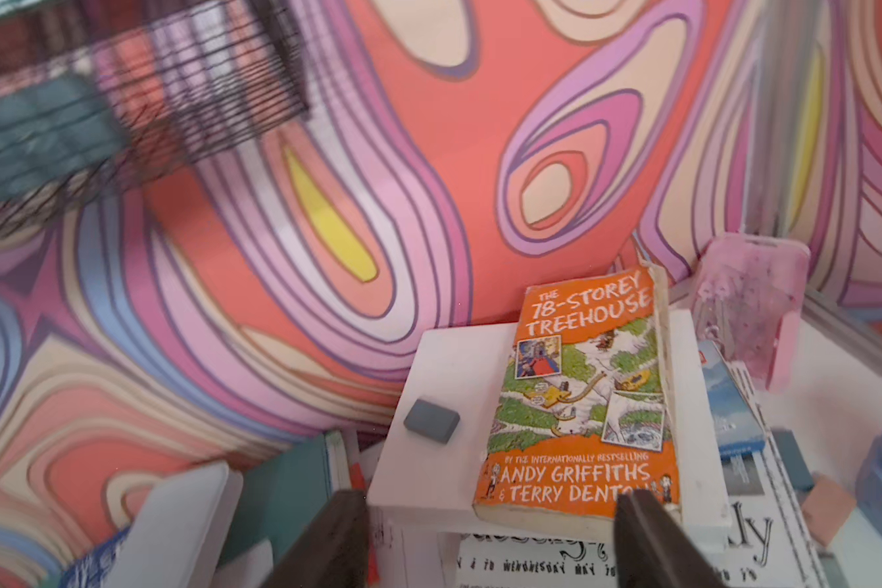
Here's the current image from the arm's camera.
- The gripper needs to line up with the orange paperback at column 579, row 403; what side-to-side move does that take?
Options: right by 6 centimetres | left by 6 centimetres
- right by 6 centimetres
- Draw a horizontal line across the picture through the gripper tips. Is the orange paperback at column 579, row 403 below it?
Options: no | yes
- no
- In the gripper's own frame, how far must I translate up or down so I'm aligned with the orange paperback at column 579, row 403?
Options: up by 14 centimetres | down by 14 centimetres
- down by 14 centimetres
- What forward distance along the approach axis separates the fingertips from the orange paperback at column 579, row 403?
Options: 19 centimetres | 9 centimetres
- 19 centimetres
